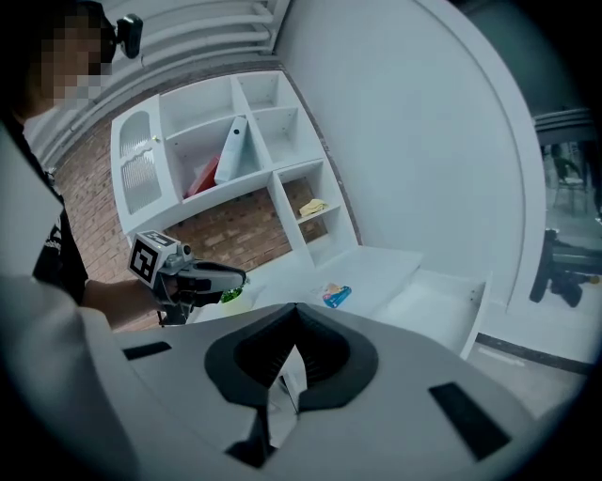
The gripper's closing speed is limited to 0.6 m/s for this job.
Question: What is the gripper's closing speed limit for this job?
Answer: 0.6 m/s

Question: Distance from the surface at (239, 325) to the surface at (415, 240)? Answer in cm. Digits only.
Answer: 95.8

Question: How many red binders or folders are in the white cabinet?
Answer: One

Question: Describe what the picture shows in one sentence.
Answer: A fisheye view from a gripper shows a white shelving cabinet with a few items against a white wall and brick surface, while a person on the left holds another gripper device.

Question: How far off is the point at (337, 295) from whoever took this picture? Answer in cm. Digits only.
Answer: 41.3

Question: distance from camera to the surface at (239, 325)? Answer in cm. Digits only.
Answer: 6.7

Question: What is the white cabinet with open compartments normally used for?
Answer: Storing and displaying things

